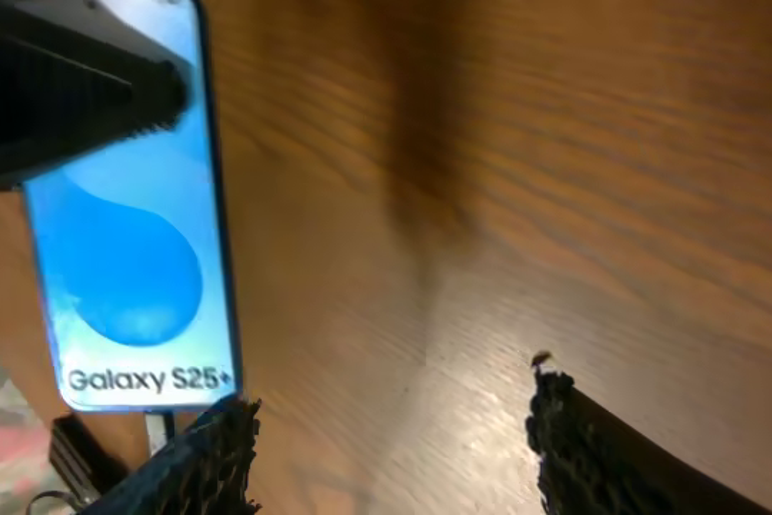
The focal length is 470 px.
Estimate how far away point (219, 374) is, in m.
0.181
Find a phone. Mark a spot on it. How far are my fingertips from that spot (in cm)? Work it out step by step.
Where the fingertips would meet: at (375, 426), depth ≈ 9.5 cm
Phone: at (127, 213), depth ≈ 16.9 cm
Forward = object depth − fingertip depth = 16.9 − 9.5 = 7.4 cm
Right of the fingertips ≈ -9.0 cm
Down from the fingertips ≈ -5.0 cm
Straight-line distance = √(forward² + right² + down²) = √(7.4² + (-9.0)² + (-5.0)²) = 12.7 cm
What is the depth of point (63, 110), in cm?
15.0
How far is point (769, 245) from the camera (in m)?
0.187
